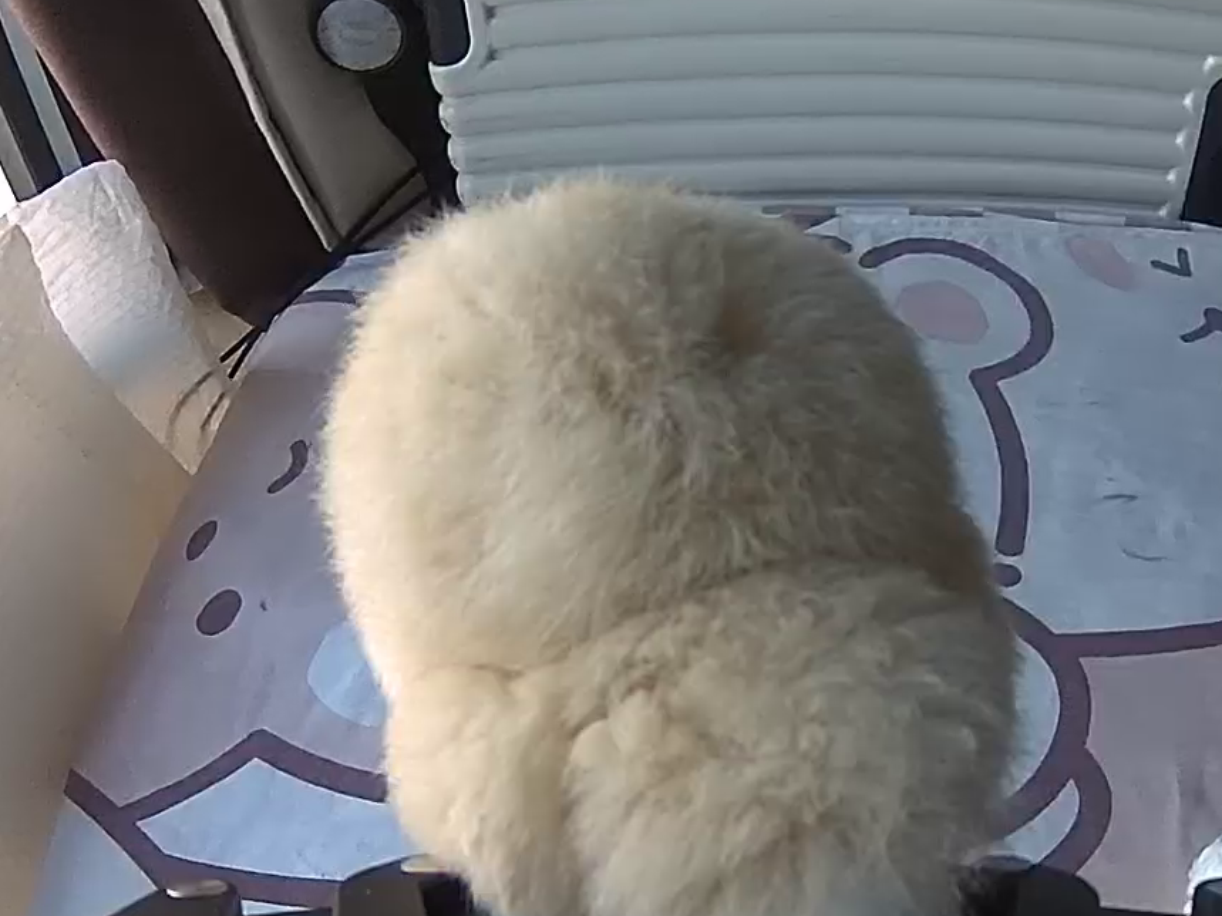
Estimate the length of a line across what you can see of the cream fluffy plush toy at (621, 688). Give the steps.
True span: about 6.7 cm
Endpoints: (385, 744), (1001, 599)
Span in the image = sqrt((1001 - 385)^2 + (744 - 599)^2) = 633 px
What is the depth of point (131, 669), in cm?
42.5
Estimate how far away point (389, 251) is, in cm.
59.2
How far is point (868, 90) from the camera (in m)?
0.510
